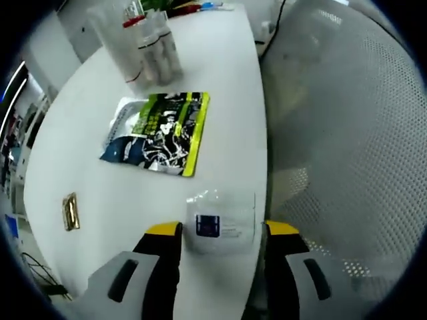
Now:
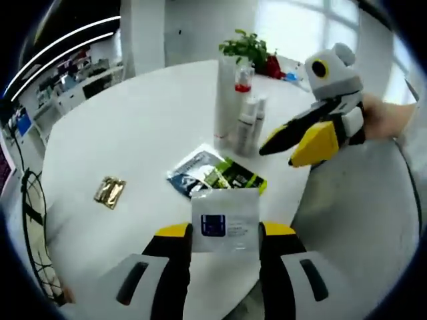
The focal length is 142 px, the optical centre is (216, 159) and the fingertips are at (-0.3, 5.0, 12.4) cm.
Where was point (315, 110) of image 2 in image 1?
out of view
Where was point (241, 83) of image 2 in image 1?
[129, 18]
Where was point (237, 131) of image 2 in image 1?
[144, 61]
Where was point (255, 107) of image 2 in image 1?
[150, 25]
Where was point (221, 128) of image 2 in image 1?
[129, 70]
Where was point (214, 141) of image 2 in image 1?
[131, 88]
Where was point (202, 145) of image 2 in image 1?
[121, 100]
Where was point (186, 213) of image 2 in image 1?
[133, 184]
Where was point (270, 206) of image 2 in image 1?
[229, 123]
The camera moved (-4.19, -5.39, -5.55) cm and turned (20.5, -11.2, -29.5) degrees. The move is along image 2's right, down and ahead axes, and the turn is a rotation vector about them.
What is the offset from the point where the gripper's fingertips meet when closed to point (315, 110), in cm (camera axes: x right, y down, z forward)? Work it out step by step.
Match in image 1: out of view, so can't triangulate
Depth ≈ 14.2 cm
Right of the camera ≈ 12.8 cm
Down from the camera ≈ -6.3 cm
From the fingertips = (right, down, depth) - fingertips = (12.8, -6.3, 14.2) - (-0.3, 5.0, 12.4) = (13.1, -11.3, 1.8) cm
Would the fingertips close on that exact spot? no
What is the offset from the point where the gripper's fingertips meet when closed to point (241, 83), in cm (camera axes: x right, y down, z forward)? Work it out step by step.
Match in image 1: (129, 18)
Lens distortion: too large to triangulate
Depth ≈ 24.6 cm
Right of the camera ≈ 4.8 cm
Down from the camera ≈ -14.7 cm
From the fingertips = (right, down, depth) - fingertips = (4.8, -14.7, 24.6) - (-0.3, 5.0, 12.4) = (5.1, -19.7, 12.2) cm
Would the fingertips close on that exact spot? no
